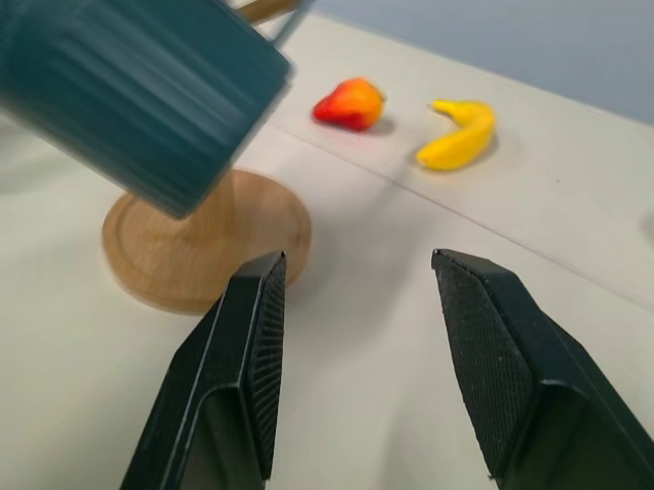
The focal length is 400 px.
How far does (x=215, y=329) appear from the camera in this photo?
0.066 m

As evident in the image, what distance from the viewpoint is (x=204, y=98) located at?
137 mm

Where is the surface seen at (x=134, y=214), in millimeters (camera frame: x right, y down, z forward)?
(-123, -20, 265)

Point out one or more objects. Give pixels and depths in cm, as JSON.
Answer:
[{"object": "mug", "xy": [133, 91], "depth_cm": 12.7}]

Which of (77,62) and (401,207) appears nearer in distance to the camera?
(77,62)

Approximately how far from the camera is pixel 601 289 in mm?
289

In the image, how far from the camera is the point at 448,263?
0.092m

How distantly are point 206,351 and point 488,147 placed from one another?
415 mm

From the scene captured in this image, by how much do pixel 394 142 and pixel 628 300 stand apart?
9.23 inches

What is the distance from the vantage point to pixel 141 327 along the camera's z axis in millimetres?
217

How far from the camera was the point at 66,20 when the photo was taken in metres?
0.112

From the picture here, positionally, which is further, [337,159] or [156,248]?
[337,159]

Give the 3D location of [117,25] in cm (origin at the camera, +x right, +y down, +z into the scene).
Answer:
(-6.1, -6.5, 11.8)

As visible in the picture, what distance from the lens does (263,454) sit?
0.219 ft

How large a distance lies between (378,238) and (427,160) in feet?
0.343

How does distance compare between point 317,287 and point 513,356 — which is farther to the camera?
point 317,287

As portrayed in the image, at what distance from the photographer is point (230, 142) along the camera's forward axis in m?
0.146

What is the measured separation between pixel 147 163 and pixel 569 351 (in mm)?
137
